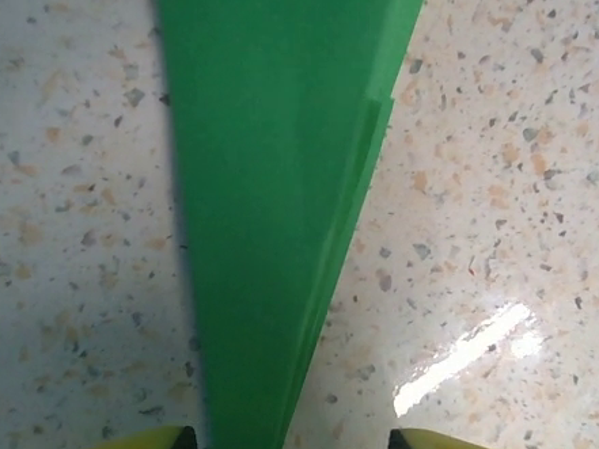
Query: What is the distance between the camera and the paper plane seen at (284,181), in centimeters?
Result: About 9.9 centimeters.
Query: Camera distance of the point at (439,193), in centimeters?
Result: About 10.8 centimeters.
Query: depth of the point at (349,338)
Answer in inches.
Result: About 4.1 inches.
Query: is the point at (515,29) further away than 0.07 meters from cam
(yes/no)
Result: Yes.
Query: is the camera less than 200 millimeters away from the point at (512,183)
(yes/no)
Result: Yes.
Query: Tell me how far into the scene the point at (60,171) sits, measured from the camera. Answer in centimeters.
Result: About 9.4 centimeters.
